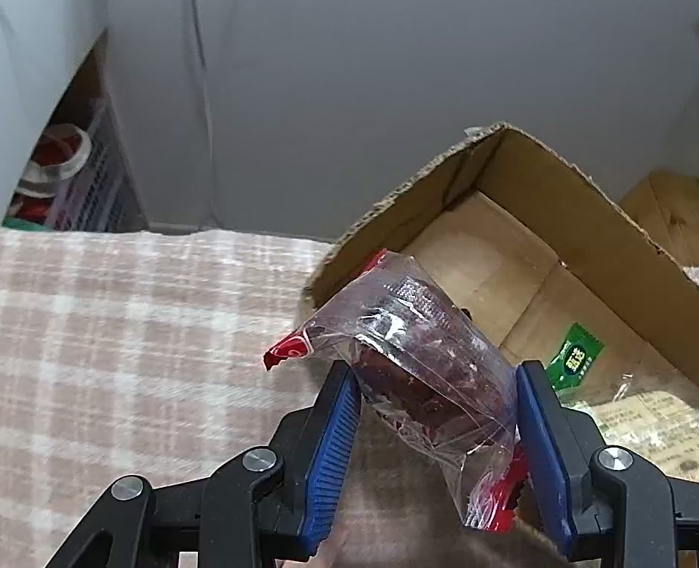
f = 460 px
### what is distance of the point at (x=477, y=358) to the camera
11.3 cm.

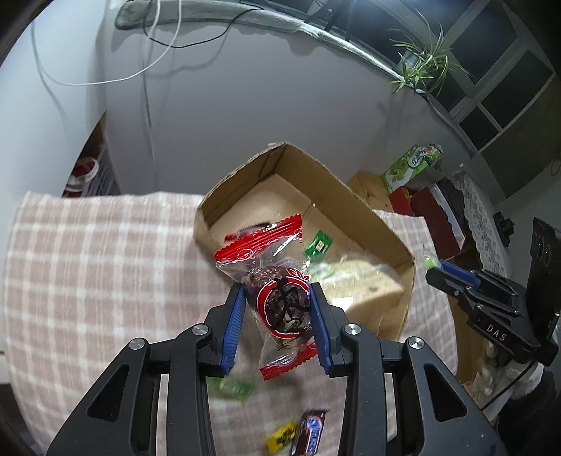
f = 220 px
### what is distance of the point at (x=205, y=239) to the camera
19.8 cm.

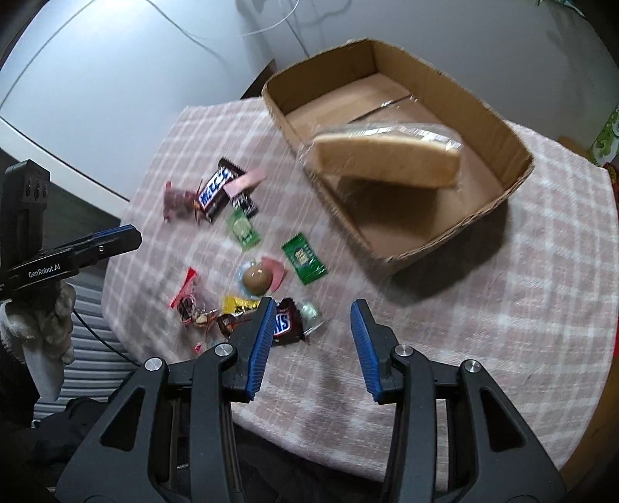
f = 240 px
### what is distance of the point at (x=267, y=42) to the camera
54.8 cm.

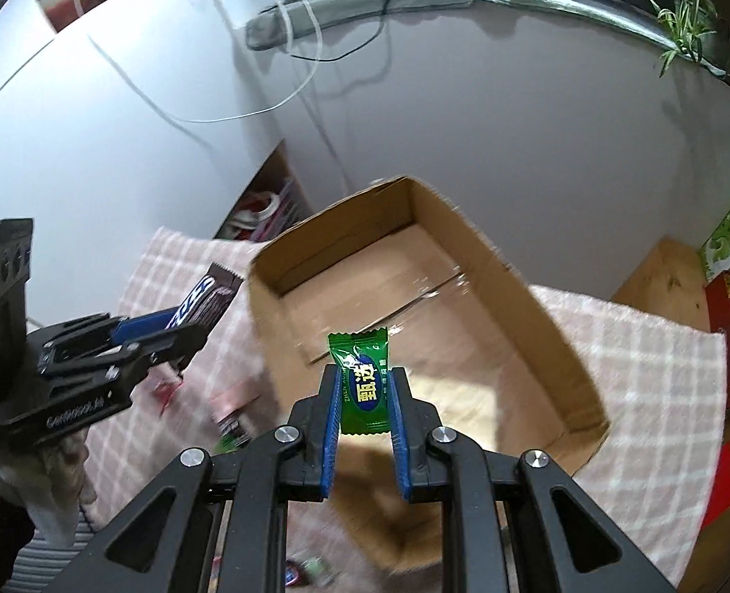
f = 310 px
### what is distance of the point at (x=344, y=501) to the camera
15.9 cm.

